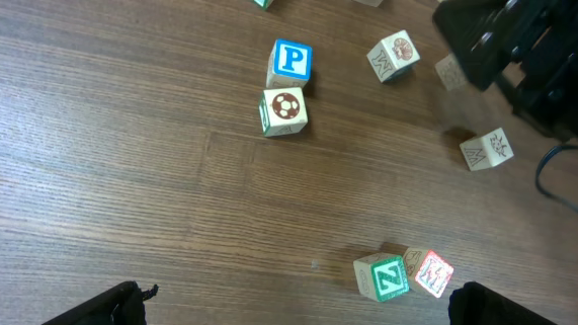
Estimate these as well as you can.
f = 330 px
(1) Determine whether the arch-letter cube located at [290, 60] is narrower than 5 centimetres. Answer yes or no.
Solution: Yes.
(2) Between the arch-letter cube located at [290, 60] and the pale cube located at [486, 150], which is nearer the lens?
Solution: The arch-letter cube.
